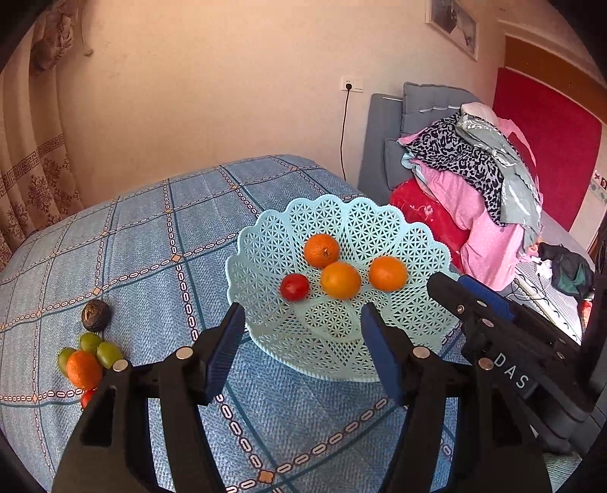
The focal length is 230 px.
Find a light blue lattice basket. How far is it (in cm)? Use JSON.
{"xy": [417, 243], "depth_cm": 24.1}
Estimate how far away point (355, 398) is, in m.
0.160
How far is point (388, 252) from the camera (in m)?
0.265
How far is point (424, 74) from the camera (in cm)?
123.5
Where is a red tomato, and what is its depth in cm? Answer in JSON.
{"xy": [294, 287], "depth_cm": 21.8}
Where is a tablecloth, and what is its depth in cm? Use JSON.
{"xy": [151, 234], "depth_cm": 29.5}
